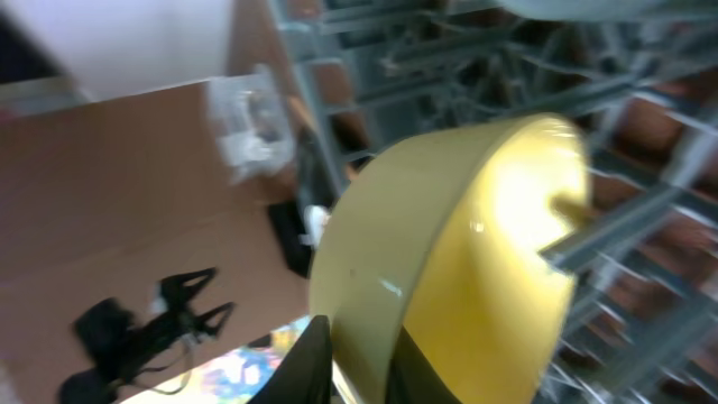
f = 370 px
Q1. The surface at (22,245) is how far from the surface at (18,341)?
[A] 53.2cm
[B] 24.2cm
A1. B

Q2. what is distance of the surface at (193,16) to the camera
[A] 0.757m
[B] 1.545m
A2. A

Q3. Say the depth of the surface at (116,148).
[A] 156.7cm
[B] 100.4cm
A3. B

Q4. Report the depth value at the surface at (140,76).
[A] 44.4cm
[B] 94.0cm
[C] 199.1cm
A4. B

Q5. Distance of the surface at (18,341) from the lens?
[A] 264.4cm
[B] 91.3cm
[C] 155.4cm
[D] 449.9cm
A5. B

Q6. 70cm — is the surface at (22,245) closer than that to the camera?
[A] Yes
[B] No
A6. B

